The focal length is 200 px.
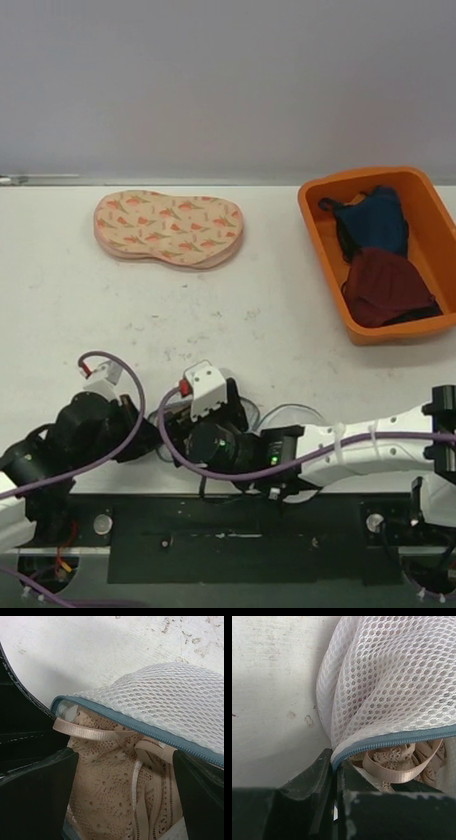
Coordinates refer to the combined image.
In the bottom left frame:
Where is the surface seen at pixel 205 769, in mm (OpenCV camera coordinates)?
(46, 20, 97)

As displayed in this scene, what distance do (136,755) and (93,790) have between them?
38 mm

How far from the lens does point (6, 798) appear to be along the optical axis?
2.67 inches

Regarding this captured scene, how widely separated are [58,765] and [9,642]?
0.740 ft

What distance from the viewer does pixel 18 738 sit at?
0.149 meters

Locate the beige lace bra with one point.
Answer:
(114, 779)

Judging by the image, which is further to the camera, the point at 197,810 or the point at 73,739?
the point at 73,739

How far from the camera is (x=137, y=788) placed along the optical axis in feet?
0.453

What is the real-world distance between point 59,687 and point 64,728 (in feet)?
0.377

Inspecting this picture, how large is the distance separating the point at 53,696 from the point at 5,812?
19.1cm

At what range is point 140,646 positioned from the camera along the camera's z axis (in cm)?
23.8

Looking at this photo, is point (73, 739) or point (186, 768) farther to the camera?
point (73, 739)

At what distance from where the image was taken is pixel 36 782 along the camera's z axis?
0.089 meters

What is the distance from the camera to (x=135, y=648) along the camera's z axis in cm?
23.8

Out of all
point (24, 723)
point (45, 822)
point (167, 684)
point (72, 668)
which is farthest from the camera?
point (72, 668)

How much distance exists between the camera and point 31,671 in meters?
0.255

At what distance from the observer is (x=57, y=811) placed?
11.3cm

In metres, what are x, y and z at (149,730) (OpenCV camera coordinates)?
(0.021, 0.002, 0.112)
